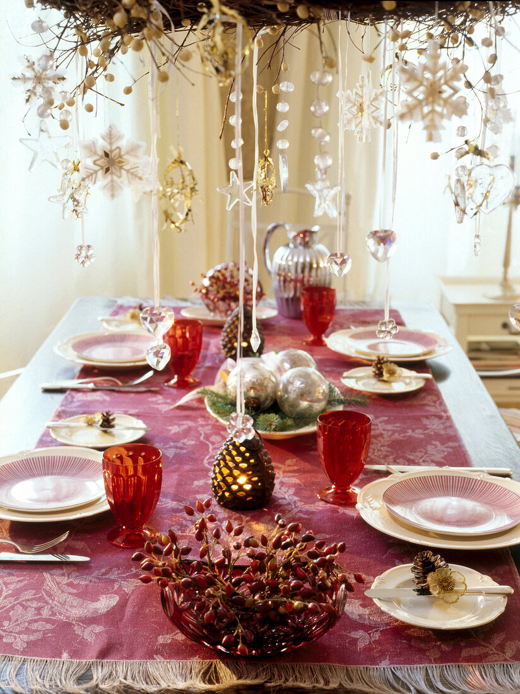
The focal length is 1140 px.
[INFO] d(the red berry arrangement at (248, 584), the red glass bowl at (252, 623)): 0.05 metres
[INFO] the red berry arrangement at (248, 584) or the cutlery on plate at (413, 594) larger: The red berry arrangement
